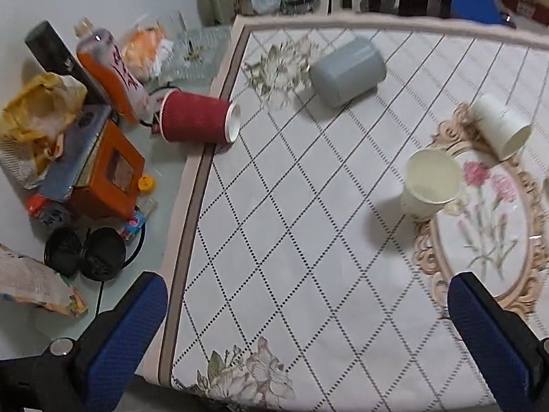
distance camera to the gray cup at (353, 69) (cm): 50.0
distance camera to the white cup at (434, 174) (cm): 38.8
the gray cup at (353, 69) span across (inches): 3.1
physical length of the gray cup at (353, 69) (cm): 11.8
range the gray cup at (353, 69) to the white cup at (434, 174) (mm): 211
